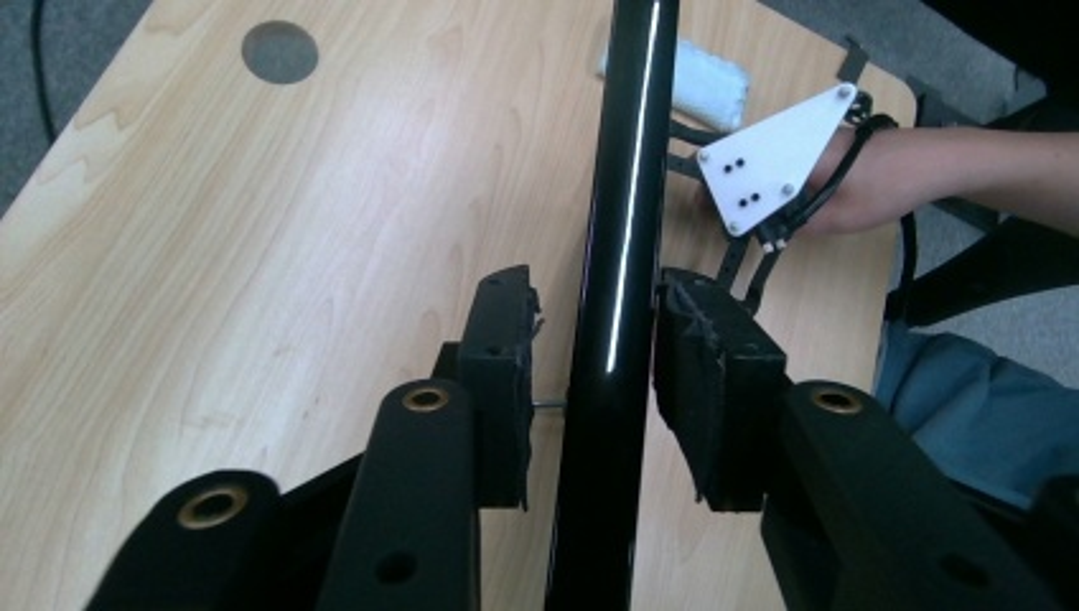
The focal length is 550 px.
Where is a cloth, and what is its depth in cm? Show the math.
Position in the image: (708, 92)
Edges: (693, 116), (720, 58)
Span in the image = √((720 − 693)² + (116 − 58)²) = 64 px
Real span ≈ 5.5 cm
Depth = focal length × real span ÷ span in the image = 550 × 5.5 ÷ 64 = 47.3 cm
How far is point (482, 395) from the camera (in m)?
0.081
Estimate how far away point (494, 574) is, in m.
0.347
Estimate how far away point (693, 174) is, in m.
0.373
